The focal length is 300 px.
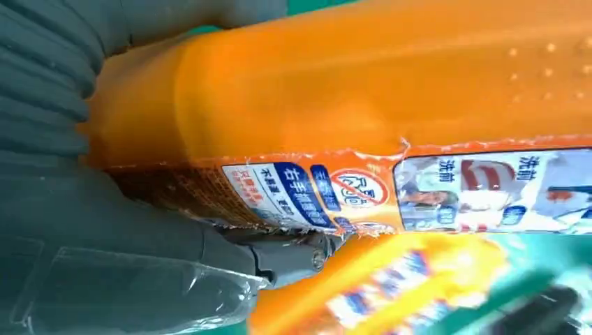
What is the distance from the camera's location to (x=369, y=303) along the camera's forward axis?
0.281 meters

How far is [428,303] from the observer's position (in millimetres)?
335

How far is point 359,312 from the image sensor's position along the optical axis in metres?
0.283

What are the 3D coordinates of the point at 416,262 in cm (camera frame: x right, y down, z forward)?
(11.1, 8.5, 27.8)

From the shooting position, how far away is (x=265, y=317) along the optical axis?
0.268 meters

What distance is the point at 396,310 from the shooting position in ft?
1.031

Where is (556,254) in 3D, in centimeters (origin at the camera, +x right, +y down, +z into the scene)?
(46.8, 15.3, 54.0)

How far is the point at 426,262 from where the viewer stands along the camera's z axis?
281mm

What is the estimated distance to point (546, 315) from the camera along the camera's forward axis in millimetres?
605

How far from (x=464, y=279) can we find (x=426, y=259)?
0.096 metres

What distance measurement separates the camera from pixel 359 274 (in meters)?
0.266

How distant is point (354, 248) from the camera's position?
268mm

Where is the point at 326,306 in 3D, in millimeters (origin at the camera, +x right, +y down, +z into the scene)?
(27, 123, 270)
